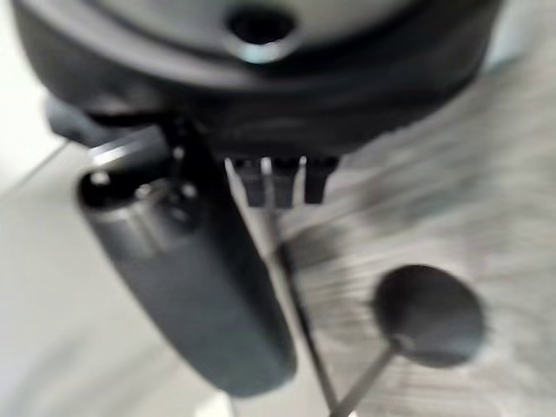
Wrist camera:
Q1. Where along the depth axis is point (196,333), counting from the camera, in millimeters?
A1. 70

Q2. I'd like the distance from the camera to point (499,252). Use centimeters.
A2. 57.4

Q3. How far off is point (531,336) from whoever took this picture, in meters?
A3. 0.559

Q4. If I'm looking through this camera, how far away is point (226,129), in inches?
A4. 2.5

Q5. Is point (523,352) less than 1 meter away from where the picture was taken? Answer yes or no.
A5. yes

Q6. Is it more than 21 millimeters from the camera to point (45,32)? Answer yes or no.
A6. yes

